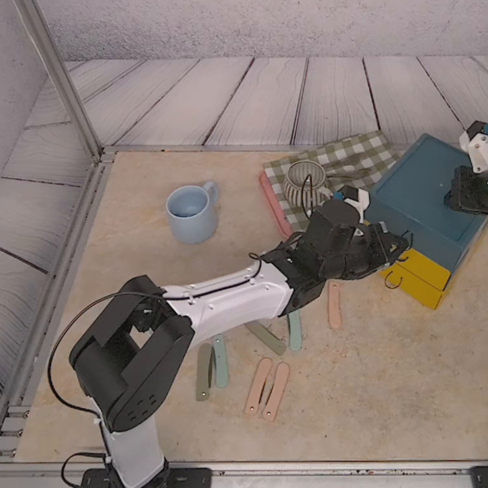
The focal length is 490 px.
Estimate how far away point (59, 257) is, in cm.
108.8
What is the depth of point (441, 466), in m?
0.78
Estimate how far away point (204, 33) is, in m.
1.04
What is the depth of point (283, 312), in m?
0.64
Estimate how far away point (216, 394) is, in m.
0.85
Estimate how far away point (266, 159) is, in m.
1.22
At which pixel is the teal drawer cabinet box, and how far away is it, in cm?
(418, 186), 86.8 cm
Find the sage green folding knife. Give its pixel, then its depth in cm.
(206, 352), 89.2 cm
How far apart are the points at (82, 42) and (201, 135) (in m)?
0.34
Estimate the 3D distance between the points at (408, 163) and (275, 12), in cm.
41.6
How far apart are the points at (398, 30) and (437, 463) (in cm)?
81.3
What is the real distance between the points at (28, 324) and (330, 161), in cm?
73.9
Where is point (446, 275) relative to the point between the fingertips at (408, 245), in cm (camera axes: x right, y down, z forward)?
7.0, 5.5, 1.8
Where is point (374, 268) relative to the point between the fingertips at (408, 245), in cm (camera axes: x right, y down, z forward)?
-6.9, 2.7, -7.2
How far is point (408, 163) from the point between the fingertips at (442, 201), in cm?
10.4
